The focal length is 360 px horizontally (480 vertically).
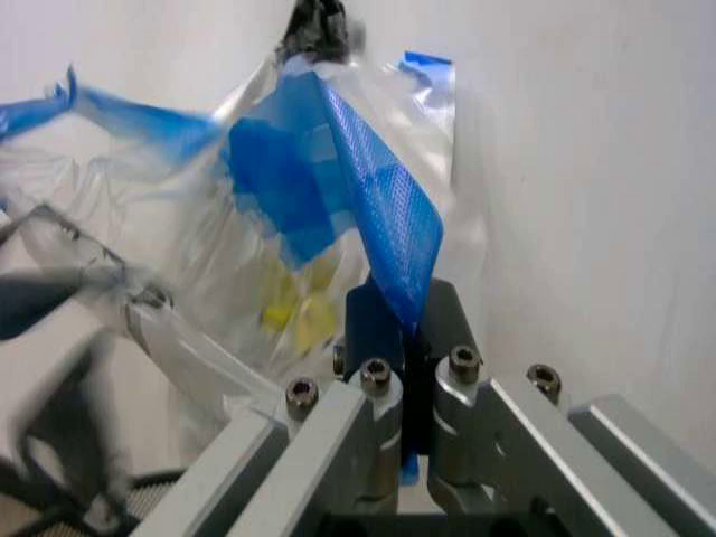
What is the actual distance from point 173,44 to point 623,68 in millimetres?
542

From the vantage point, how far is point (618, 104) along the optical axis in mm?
350

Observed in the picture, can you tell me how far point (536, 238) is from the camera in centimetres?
37.6

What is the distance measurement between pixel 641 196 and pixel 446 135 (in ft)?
0.633

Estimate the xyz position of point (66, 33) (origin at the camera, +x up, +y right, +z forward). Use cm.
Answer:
(27.9, -44.8, 55.7)

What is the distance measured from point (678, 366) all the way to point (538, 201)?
6.84 inches

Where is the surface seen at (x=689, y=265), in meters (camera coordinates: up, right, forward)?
(0.005, 0.316, 0.339)

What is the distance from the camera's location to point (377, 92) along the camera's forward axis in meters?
0.392

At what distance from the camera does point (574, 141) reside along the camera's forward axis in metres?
0.362

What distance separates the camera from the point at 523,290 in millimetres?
381

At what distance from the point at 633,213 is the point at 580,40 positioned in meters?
0.138

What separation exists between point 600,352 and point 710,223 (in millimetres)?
130

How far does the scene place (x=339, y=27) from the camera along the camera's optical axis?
15.92 inches

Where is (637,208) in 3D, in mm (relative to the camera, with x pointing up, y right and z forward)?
(47, 274, 349)

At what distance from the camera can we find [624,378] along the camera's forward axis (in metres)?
0.357

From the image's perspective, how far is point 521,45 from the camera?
37.2cm

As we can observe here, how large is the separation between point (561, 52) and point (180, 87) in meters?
0.470

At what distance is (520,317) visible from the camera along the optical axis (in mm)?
382
